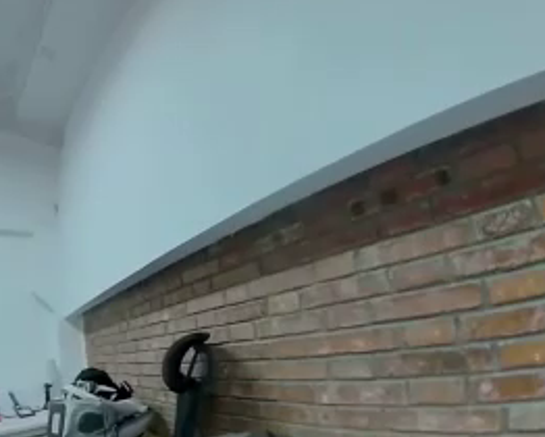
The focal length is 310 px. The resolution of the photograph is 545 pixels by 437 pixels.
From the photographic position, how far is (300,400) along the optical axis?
680 mm

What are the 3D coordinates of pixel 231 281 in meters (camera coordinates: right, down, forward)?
(-0.123, 0.187, 0.920)

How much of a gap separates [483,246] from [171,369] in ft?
2.371

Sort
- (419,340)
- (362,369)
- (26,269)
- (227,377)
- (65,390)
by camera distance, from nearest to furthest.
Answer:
1. (419,340)
2. (362,369)
3. (227,377)
4. (65,390)
5. (26,269)

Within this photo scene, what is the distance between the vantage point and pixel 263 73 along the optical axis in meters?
0.759

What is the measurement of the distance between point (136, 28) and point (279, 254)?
1.561 meters

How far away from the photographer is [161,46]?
125.4cm

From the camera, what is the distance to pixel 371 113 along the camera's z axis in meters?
0.538

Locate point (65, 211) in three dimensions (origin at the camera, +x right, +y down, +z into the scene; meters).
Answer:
(-1.468, -0.099, 2.058)

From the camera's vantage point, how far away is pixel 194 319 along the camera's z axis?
102.9 cm

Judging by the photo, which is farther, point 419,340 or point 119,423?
point 119,423

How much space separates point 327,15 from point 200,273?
823mm

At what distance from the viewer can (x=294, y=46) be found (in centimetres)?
69.9

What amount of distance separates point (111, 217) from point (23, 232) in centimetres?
135.9

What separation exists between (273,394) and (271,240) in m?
0.414

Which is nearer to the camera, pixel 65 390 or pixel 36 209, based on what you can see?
pixel 65 390

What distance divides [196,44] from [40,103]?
2.027m

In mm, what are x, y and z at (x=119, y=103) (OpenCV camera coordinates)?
(-760, -599, 1514)

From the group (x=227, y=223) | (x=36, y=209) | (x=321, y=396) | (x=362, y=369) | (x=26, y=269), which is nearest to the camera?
(x=362, y=369)

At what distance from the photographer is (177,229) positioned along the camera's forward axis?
3.027 feet

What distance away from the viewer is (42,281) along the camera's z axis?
2.017m

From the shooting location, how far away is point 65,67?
2.020 meters

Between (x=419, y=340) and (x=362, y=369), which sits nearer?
(x=419, y=340)
